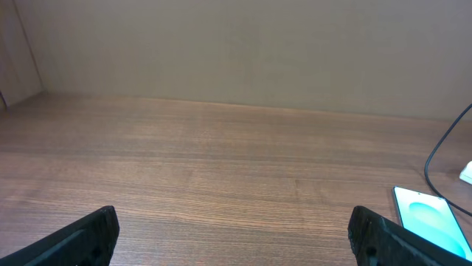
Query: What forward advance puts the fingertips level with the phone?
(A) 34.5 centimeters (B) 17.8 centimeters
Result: B
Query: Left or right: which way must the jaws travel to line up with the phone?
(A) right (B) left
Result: A
